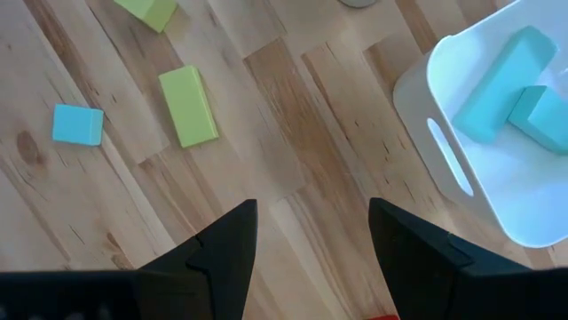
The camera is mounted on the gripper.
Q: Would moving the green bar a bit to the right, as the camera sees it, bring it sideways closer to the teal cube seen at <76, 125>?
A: No.
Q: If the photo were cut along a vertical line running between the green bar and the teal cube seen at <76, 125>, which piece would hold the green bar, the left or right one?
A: Right.
